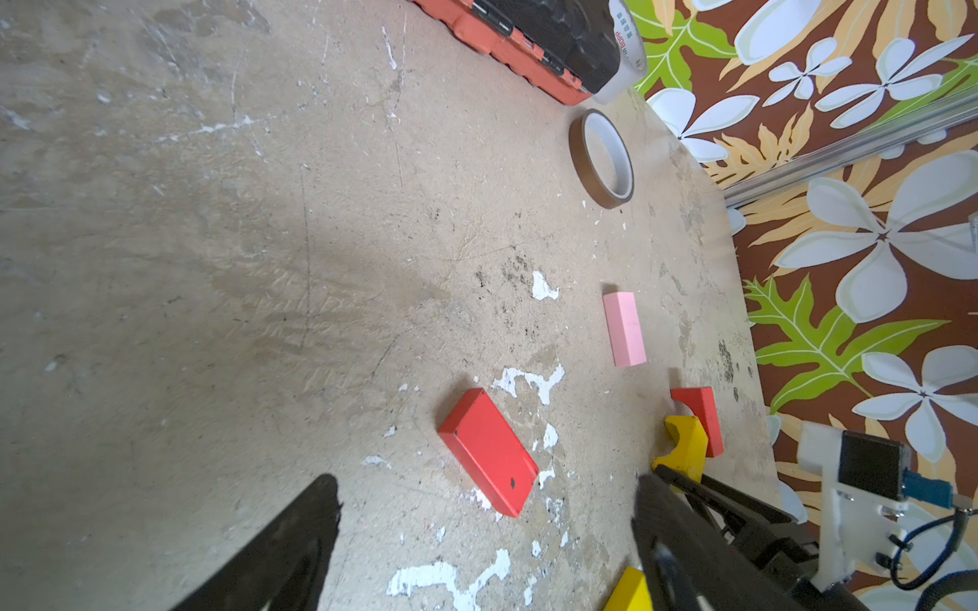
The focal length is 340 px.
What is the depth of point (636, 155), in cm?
43.0
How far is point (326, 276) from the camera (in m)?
0.158
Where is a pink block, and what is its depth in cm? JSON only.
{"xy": [619, 302], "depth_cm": 29.7}
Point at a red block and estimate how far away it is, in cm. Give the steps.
Position in the image: (477, 434)
Endpoints: (456, 405), (526, 499)
Size in pixels = √((526 − 456)² + (499 − 405)²) = 117 px
Real size ≈ 6.3 cm
Distance from the camera = focal length × real size ÷ size in pixels = 340 × 6.3 ÷ 117 = 18.3 cm
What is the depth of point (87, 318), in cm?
10.9
